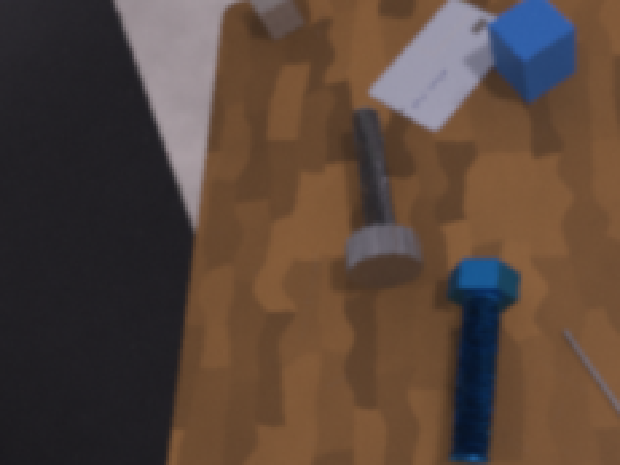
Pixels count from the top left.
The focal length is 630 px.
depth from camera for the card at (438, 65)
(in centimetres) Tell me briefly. In camera coordinates, the card at (438, 65) has a depth of 39.4 cm.
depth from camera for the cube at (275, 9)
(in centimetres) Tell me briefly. In camera coordinates, the cube at (275, 9) has a depth of 43.5 cm.
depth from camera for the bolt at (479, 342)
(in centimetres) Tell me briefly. In camera coordinates, the bolt at (479, 342) has a depth of 28.2 cm.
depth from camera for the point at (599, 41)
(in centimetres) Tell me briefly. In camera coordinates, the point at (599, 41) has a depth of 36.0 cm.
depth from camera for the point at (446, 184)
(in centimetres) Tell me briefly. In camera coordinates, the point at (446, 184) has a depth of 35.5 cm.
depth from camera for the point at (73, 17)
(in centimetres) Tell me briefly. In camera coordinates, the point at (73, 17) has a depth of 200.9 cm.
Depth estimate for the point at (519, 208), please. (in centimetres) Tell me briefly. Relative to the camera, the point at (519, 208) sits at a depth of 33.1 cm.
